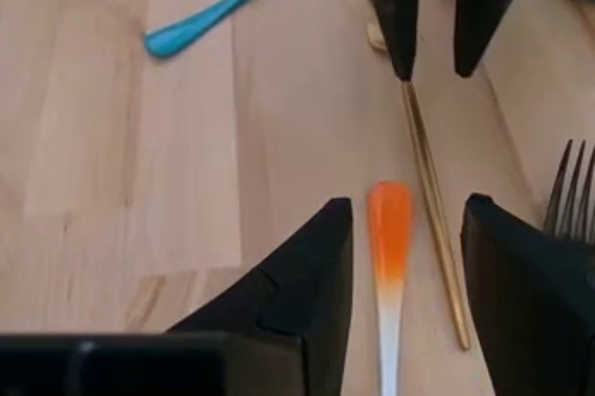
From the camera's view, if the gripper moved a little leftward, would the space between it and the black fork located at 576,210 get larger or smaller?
larger

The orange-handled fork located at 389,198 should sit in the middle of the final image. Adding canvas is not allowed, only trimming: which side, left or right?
left

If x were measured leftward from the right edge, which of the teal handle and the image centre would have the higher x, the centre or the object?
the object

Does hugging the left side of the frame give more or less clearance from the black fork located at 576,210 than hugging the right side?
more

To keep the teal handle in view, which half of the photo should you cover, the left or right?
right

